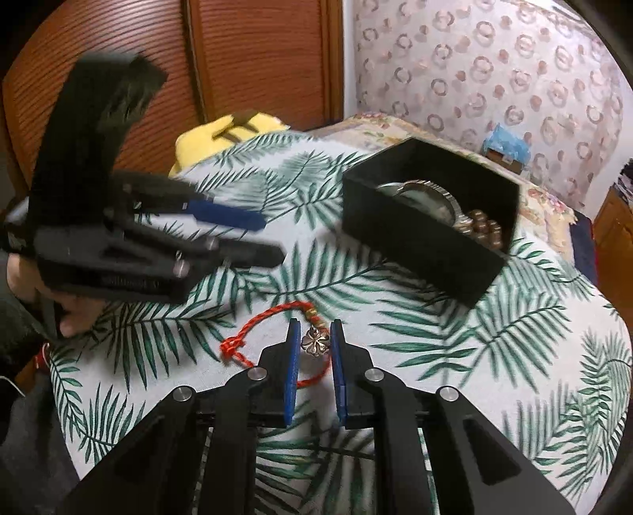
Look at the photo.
Work out how far the spot at 449,287 is from the camera's viewpoint.
(A) 9 cm (B) 15 cm
(B) 15 cm
The spot at 198,153 or the spot at 272,353, which one's closer?
(A) the spot at 198,153 (B) the spot at 272,353
(B) the spot at 272,353
Is the spot at 434,396 more distant from the camera than 10 cm?
(A) Yes (B) No
(B) No
How far does the spot at 410,357 lie from the point of view of this shot?
(A) 28 cm (B) 13 cm
(B) 13 cm
